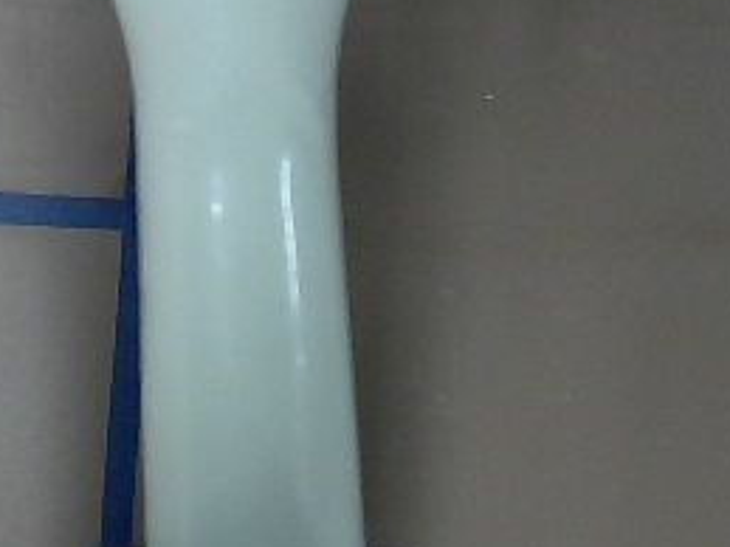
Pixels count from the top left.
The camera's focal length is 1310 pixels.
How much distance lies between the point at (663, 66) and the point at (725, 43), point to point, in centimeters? That's roughly 1.9 cm.
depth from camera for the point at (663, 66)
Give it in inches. Roughly 16.0 in from the viewpoint.
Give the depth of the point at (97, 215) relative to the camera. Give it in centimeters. 39.4 cm.
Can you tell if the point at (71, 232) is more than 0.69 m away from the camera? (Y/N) N
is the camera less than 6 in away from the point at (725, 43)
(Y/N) N
